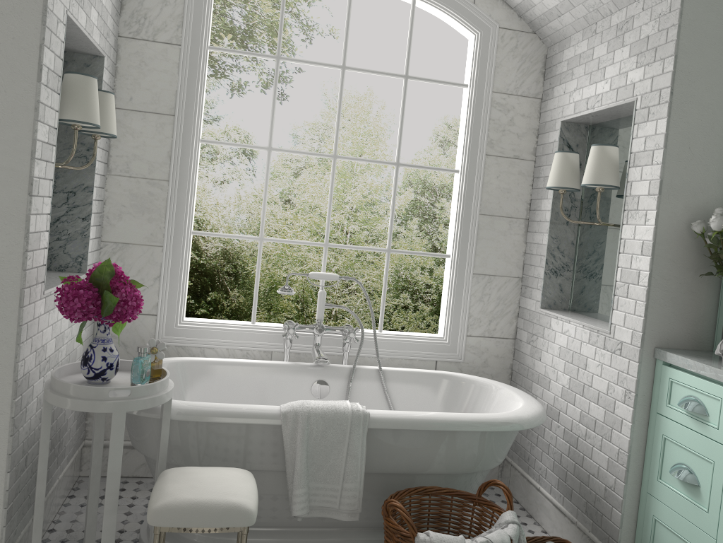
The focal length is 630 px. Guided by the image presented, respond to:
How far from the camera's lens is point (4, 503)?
2270mm

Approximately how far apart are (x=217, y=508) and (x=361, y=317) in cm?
693

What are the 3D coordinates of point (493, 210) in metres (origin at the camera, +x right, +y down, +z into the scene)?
(0.81, -0.21, 3.85)

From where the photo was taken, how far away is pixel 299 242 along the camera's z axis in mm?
3660

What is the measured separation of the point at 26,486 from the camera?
2483mm

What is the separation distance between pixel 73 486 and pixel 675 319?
3.13 m

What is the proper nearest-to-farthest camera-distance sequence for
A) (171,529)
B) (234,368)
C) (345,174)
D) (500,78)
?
(171,529) → (234,368) → (500,78) → (345,174)

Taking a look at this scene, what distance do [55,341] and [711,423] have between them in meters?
2.70

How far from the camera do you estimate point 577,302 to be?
11.8 feet

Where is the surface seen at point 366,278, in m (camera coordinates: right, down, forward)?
(0.07, 0.48, 8.95)

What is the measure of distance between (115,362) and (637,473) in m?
2.25

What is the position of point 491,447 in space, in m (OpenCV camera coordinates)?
(0.59, 0.92, 2.85)

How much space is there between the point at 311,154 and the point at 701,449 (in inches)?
95.0

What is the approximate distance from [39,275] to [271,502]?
1.35 meters

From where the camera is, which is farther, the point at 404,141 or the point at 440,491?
the point at 404,141

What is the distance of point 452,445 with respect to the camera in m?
2.77

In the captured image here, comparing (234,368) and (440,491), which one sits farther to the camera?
(234,368)

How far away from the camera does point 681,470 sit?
2.50 m

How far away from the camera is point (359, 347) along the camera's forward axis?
3.48 m

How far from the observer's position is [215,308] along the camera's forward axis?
8564 mm

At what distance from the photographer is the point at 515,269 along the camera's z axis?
3.90 m

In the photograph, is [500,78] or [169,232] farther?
[500,78]

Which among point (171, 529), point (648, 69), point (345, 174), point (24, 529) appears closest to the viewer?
point (171, 529)
